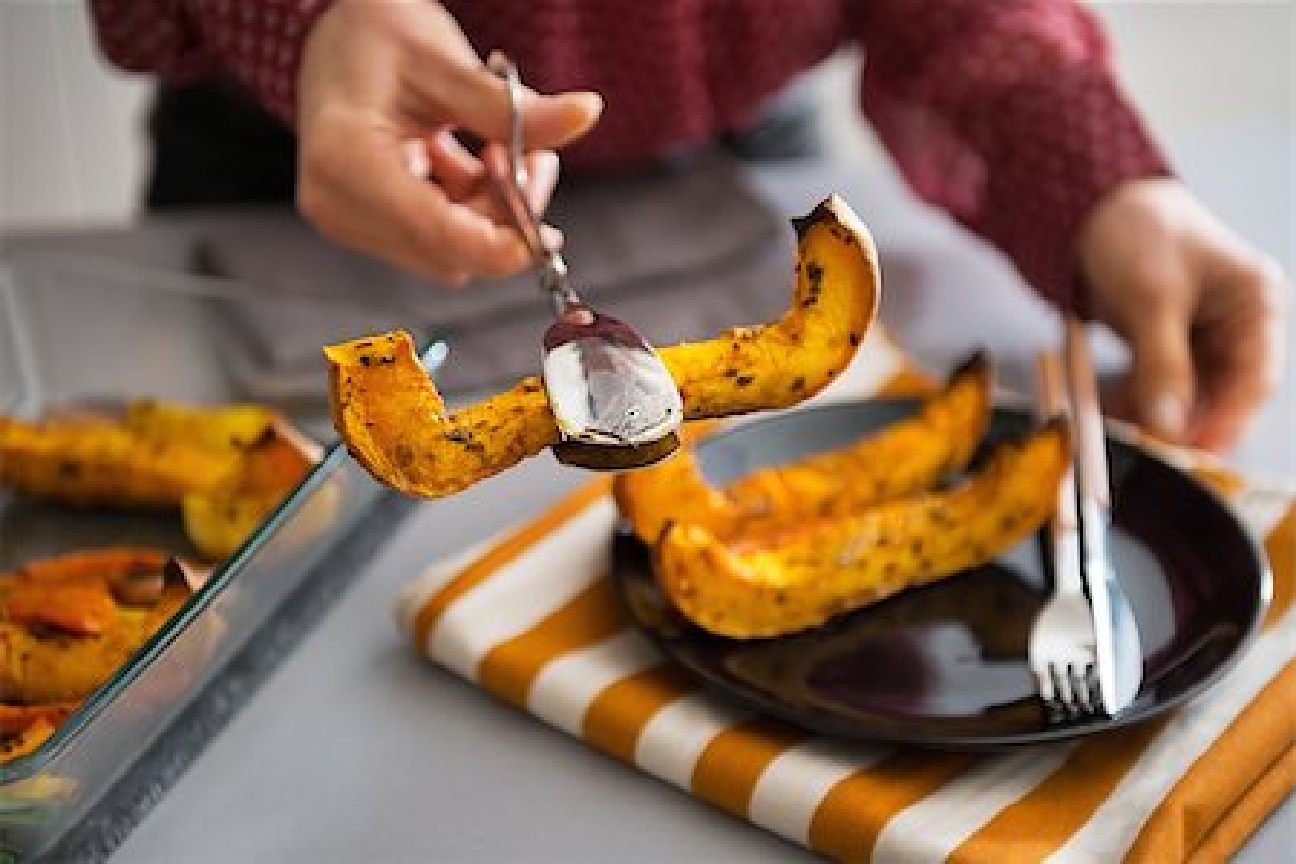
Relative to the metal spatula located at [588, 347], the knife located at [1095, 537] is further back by 16.4 cm.
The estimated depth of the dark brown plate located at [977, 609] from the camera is 114.3 cm.
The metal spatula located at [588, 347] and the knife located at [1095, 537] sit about 26.5 cm from each other.
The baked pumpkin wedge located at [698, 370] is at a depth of 96.9 cm.
